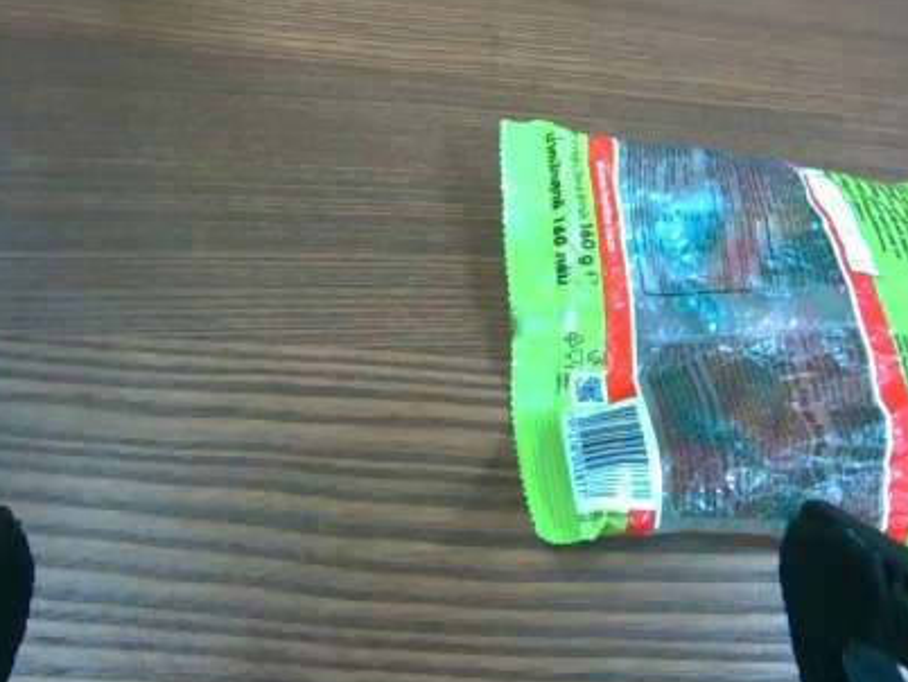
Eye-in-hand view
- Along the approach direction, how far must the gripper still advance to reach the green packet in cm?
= 10.1
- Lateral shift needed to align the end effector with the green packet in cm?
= right: 10.9
